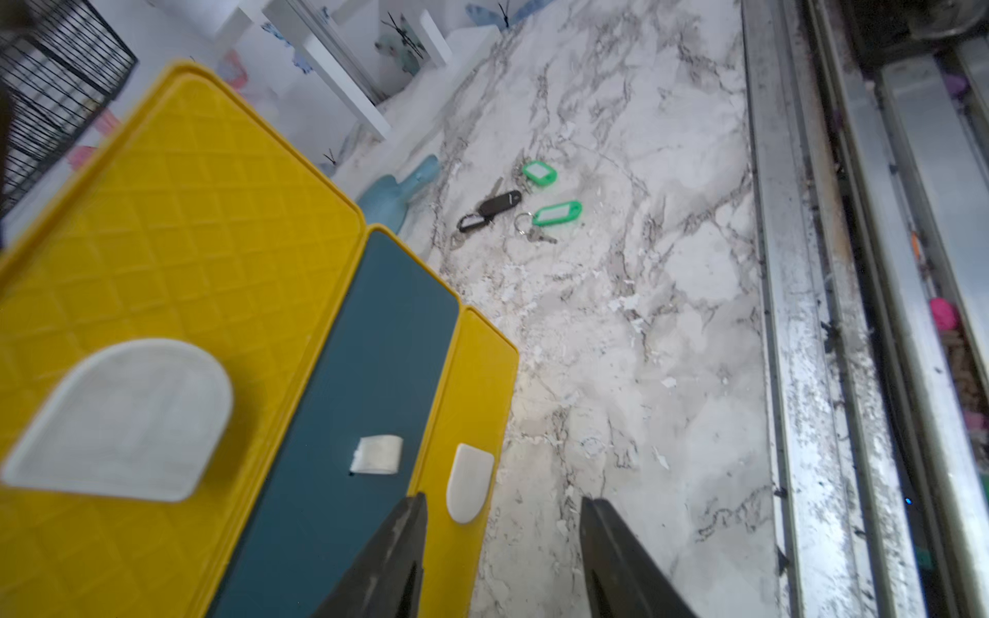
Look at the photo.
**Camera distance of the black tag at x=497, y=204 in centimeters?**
approx. 35.2 cm

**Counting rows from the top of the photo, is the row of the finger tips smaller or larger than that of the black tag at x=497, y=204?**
larger

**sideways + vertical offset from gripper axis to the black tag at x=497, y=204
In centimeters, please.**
left by 0.1 cm, up by 2.3 cm

